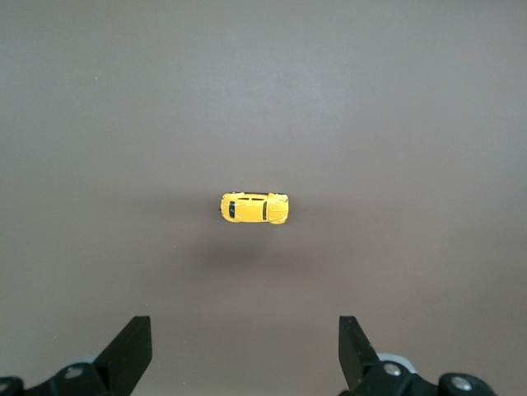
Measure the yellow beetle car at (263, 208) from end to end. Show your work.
Actual span ≈ 10.0 cm
Opposite edges: (221, 207), (288, 209)
Span in the image = √((288 - 221)² + (209 - 207)²) = 67 px
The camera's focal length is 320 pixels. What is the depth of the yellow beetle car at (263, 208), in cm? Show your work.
Depth = focal length · actual span / span in the image = 320 · 10.0 / 67 = 47.8 cm
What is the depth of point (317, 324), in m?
0.553
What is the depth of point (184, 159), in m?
0.495
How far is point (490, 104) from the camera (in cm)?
47.6
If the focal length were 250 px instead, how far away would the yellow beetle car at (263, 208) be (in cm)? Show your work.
Depth = focal length · actual span / span in the image = 250 · 10.0 / 67 = 37.3 cm
